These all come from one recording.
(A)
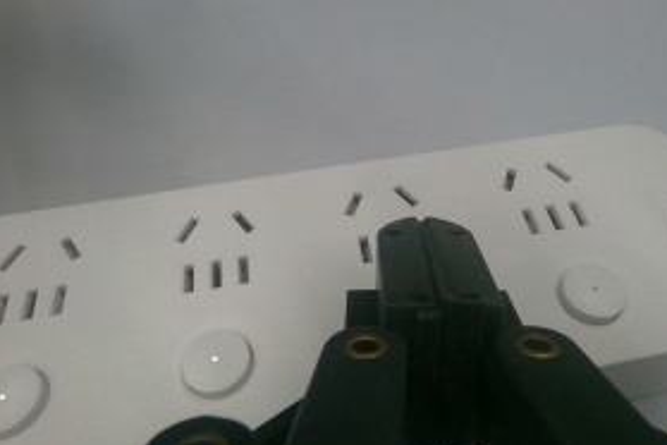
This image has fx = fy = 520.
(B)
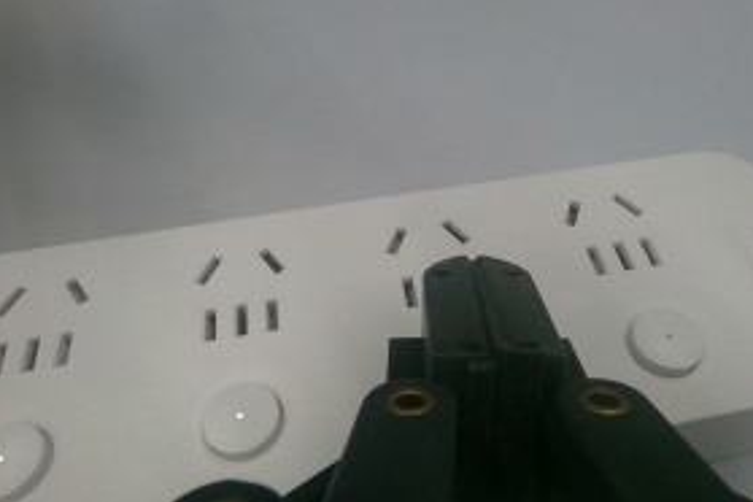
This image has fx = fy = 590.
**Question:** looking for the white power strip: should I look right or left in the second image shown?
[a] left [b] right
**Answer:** [a] left

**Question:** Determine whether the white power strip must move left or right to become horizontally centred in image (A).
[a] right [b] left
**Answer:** [a] right

